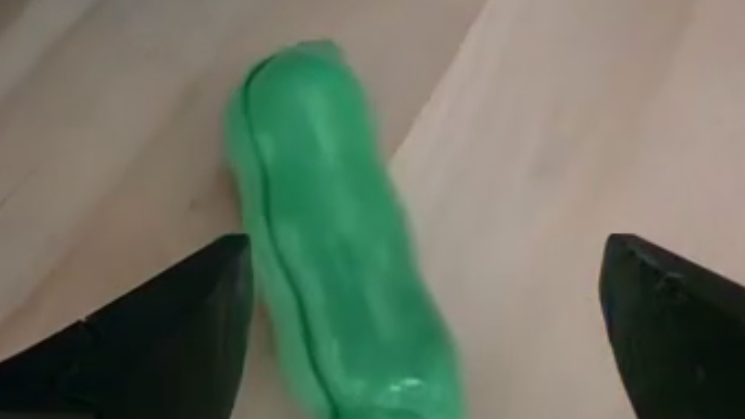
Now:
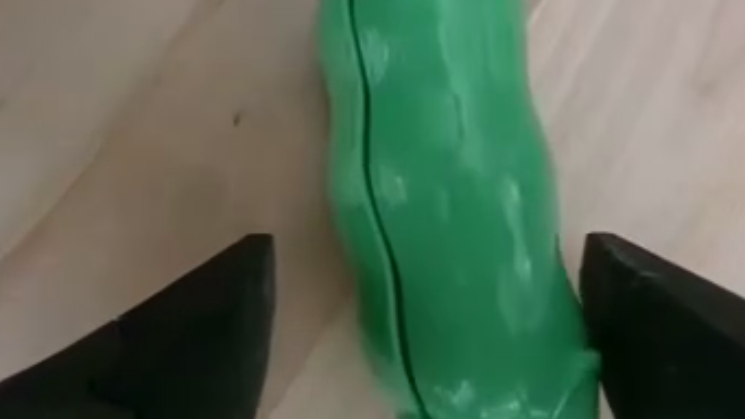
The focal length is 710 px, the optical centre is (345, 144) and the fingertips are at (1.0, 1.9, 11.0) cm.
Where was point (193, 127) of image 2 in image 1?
[153, 216]
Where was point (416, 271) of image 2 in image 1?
[314, 298]
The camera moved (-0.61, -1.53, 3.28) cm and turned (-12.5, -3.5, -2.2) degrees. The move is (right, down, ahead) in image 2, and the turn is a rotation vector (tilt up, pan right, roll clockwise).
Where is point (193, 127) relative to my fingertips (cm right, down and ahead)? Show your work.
Same point in image 1: (153, 216)
Lens distortion: small
Corrected for the turn = (153, 216) rotated by (12.5, 3.5, 2.2) degrees = (199, 54)
Parallax in y = 54 − 127 = -73 px
Pixels from centre = 54 − 144 = -90 px
Depth = (focal length × move down − pixels from centre × move ahead) ÷ parallax = (710 × (-1.53) − (-90) × 3.28) ÷ (-73) = (-1086.3 − (-295.2)) ÷ (-73) = -791.1 ÷ (-73) = 10.8 cm
Right of the camera = (x − centre x) × depth ÷ focal length = (193 − 345) × 10.8 ÷ 710 = -2.3 cm
Down from the camera = (y − centre y) × depth ÷ focal length = (127 − 144) × 10.8 ÷ 710 = -0.3 cm
From the fingertips = (right, down, depth) − fingertips = (-2.3, -0.3, 10.8) − (1.0, 1.9, 11.0) = (-3.3, -2.2, -0.2) cm
Between the fingers? no
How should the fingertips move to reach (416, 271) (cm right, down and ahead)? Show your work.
Same point in image 1: (314, 298)
Lens distortion: small
Corrected for the turn = (314, 298) rotated by (12.5, 3.5, 2.2) degrees = (355, 140)
Parallax in y = 140 − 271 = -131 px
Pixels from centre = 140 − 144 = -4 px
Depth = (focal length × move down − pixels from centre × move ahead) ÷ parallax = (710 × (-1.53) − (-4) × 3.28) ÷ (-131) = (-1086.3 − (-13.12)) ÷ (-131) = -1073.18 ÷ (-131) = 8.2 cm
Right of the camera = (x − centre x) × depth ÷ focal length = (416 − 345) × 8.2 ÷ 710 = 0.8 cm
Down from the camera = (y − centre y) × depth ÷ focal length = (271 − 144) × 8.2 ÷ 710 = 1.5 cm
From the fingertips = (right, down, depth) − fingertips = (0.8, 1.5, 8.2) − (1.0, 1.9, 11.0) = (-0.2, -0.4, -2.8) cm
Between the fingers? maybe
